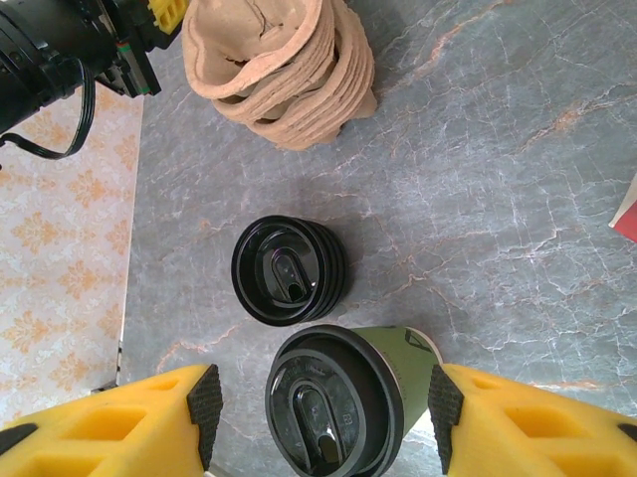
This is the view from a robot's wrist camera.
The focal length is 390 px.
finger-to-nested pulp carriers gap (cm): 20.1
